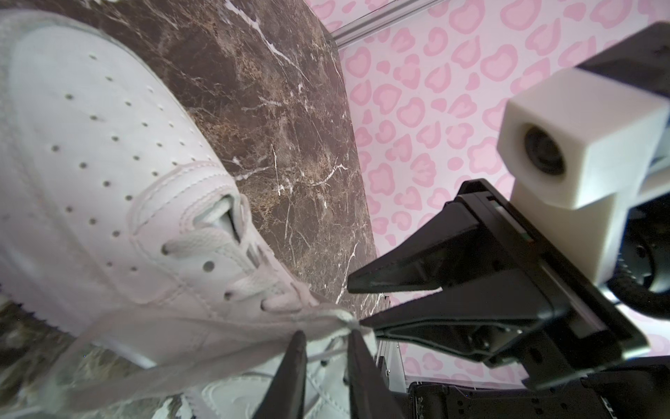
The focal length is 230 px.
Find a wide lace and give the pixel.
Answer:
[180, 348]

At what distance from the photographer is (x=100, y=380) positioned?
110 mm

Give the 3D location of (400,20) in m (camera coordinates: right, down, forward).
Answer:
(0.191, -0.446, 0.593)

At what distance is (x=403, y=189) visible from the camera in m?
0.684

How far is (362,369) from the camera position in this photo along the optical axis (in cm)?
7.1

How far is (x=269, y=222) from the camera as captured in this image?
24.4 centimetres

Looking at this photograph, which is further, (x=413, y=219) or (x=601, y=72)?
(x=413, y=219)

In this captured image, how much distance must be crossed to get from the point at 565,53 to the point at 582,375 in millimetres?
696

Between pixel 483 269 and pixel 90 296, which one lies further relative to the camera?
pixel 483 269

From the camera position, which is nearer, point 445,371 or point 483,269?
point 483,269

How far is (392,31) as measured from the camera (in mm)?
607

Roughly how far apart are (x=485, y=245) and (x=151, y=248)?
0.519 ft

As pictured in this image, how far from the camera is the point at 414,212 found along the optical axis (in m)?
0.688

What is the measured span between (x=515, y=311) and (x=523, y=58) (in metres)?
0.677

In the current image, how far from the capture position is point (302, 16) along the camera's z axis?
413 mm

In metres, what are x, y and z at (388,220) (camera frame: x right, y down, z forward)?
(0.194, 0.034, 0.718)

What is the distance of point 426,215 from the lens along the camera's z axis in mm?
679

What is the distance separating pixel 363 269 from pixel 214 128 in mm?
159
